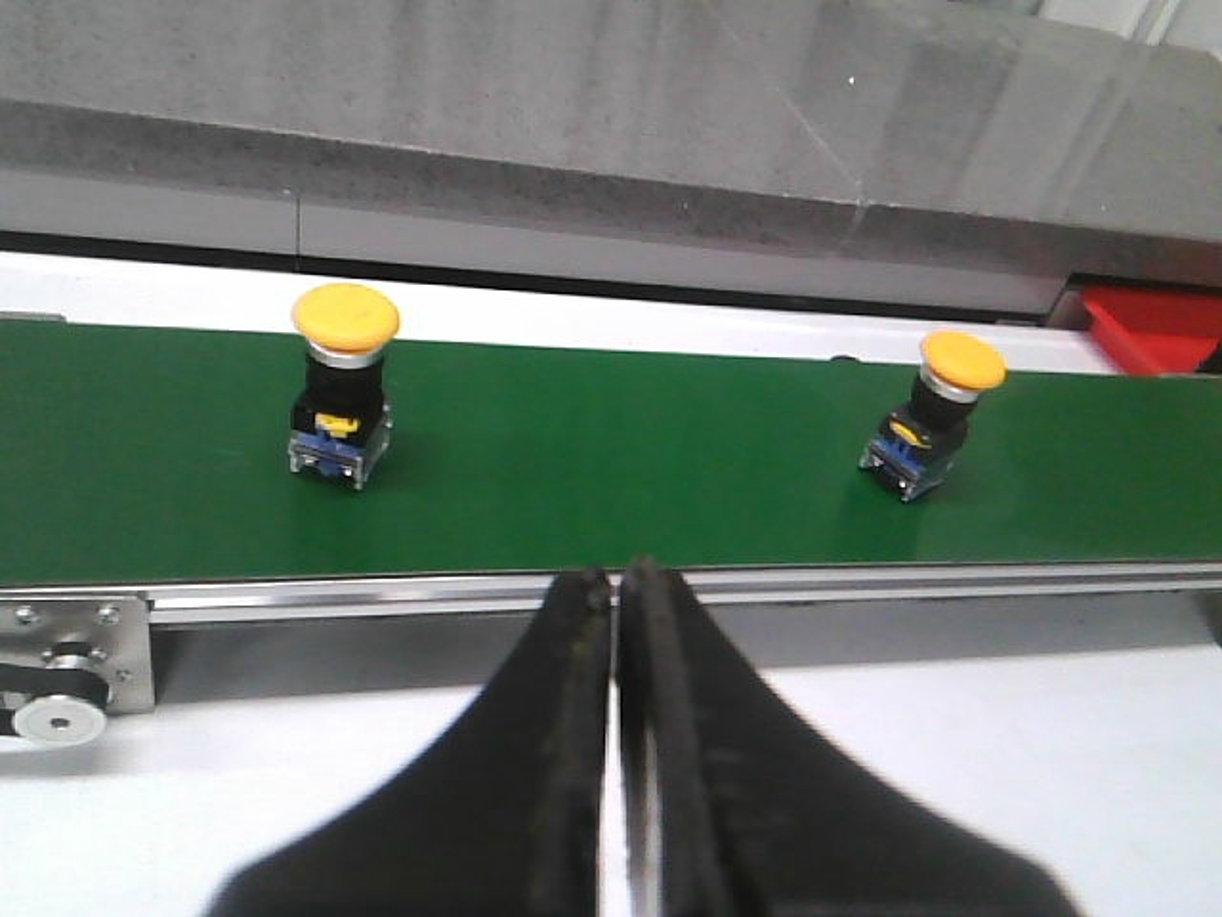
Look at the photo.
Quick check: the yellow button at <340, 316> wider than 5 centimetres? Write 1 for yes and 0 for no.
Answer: 0
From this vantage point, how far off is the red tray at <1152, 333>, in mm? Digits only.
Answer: 784
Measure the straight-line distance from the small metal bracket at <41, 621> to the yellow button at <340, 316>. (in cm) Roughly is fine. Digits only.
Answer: 14
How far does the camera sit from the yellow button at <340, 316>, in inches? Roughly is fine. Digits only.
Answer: 13
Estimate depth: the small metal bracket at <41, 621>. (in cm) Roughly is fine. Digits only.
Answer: 32
